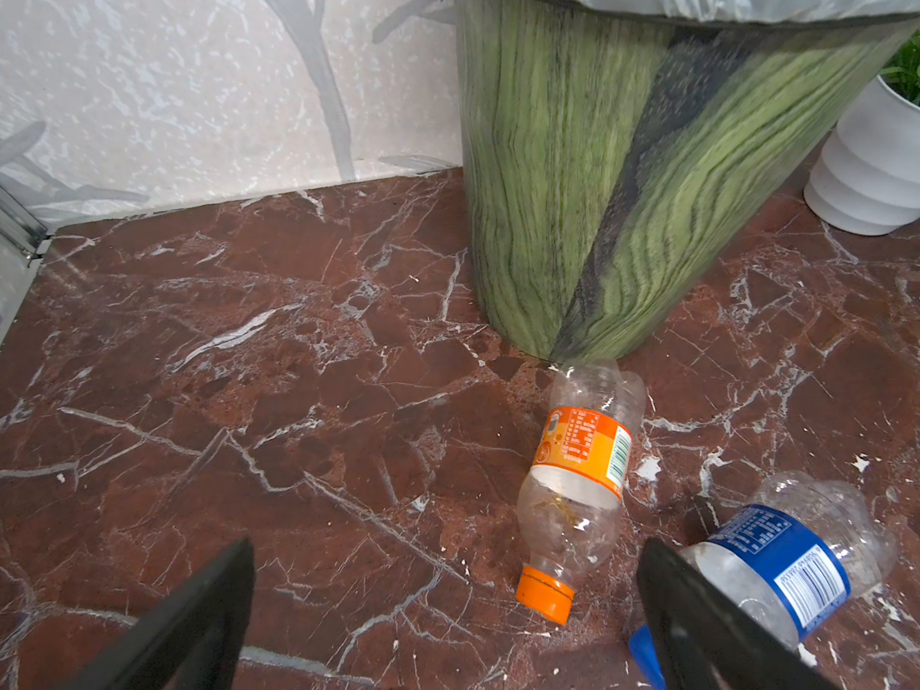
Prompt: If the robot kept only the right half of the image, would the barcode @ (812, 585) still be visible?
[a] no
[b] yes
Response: [b] yes

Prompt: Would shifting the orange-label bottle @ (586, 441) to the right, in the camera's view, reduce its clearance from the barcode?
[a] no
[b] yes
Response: [b] yes

